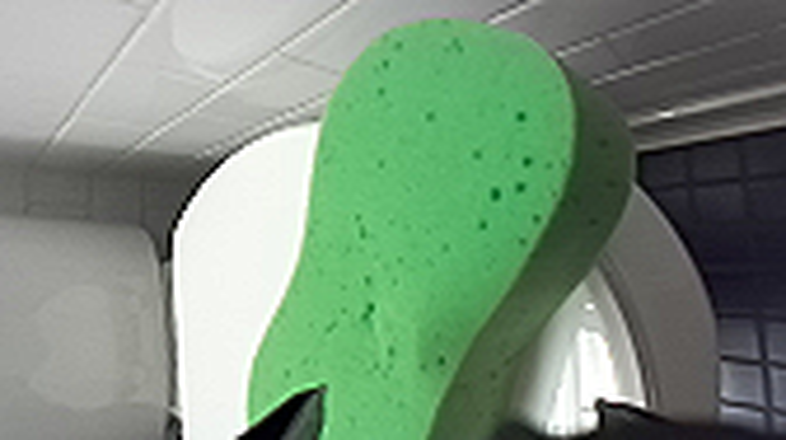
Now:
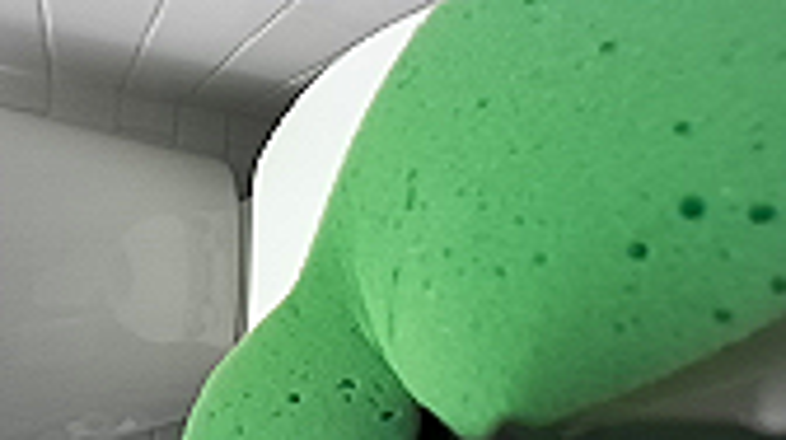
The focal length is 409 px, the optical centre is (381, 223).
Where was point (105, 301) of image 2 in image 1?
[31, 378]
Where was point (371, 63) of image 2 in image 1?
[258, 163]
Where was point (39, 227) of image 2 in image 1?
out of view
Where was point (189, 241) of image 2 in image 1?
[113, 308]
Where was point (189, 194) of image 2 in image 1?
[109, 264]
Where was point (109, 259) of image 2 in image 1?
[33, 337]
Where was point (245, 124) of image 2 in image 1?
[160, 187]
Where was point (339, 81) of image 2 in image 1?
[235, 174]
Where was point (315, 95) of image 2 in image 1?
[218, 182]
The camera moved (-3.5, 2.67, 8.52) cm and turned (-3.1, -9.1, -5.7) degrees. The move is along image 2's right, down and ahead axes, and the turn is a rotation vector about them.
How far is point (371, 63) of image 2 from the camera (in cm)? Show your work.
In image 1: (258, 163)
Lens distortion: small
Without the rotation = (258, 163) rotated by (3.1, 9.1, 5.7) degrees = (333, 134)
Shift in y = 134 - 63 = 71 px
Pixels from centre = 134 - 223 = -89 px
Depth = (focal length * move down - pixels from centre * move ahead) / shift = (409 * 2.67 - (-89) * 8.52) / 71 = (1092.03 - (-758.28)) / 71 = 1850.31 / 71 = 26.1 cm
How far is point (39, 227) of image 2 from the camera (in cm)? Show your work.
In image 1: out of view, so can't triangulate
Estimated depth: about 38.6 cm
